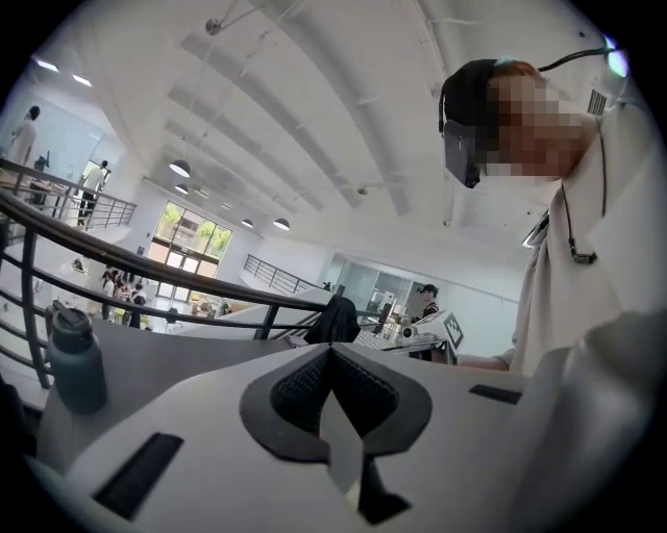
In this picture, how far from the camera is the surface at x=442, y=352?
A: 3.7 inches B: 1.7 inches C: 7.9 inches
C
In this picture, how far from the camera is the surface at x=254, y=367?
A: 1.4 inches B: 2.5 inches C: 4.5 inches
B
In this picture, how far from the camera is the surface at x=406, y=335?
A: 10.2 inches B: 5.0 inches C: 7.2 inches D: 14.6 inches
A
